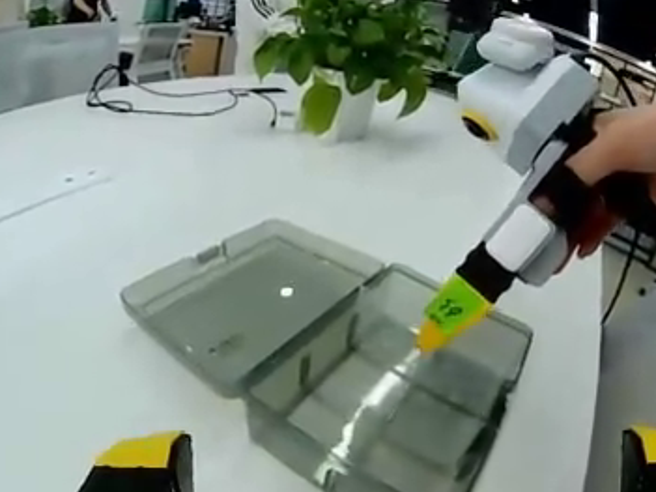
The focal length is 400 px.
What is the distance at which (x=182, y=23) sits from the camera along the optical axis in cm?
247.0

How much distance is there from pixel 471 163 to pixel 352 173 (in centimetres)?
31.2

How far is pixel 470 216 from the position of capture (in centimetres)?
50.8

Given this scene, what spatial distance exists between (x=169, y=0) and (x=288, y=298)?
148.60 inches

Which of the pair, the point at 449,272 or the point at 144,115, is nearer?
the point at 449,272

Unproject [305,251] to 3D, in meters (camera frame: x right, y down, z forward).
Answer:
(-0.018, 0.004, 0.322)

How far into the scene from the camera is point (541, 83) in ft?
0.58

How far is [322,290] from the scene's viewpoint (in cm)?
27.9

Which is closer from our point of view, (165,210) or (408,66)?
(165,210)

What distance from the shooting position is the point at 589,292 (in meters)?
0.38

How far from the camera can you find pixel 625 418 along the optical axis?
0.693 feet

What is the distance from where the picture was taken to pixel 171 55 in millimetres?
2549

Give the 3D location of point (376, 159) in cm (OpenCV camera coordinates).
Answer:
(7.8, -14.3, 64.0)

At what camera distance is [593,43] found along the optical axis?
411.7 cm

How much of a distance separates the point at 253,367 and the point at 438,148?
2.349 ft

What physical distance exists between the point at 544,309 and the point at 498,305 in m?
0.06

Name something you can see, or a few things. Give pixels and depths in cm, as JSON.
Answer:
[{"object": "open box", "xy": [378, 436], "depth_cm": 20.6}]

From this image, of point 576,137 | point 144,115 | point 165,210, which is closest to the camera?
point 576,137
